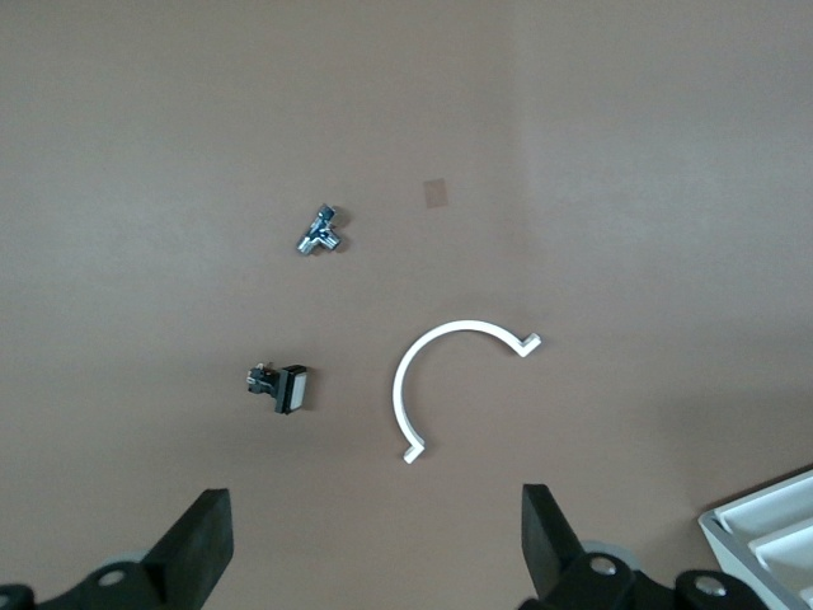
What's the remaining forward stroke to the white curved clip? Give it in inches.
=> 14.3
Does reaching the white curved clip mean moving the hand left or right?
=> right
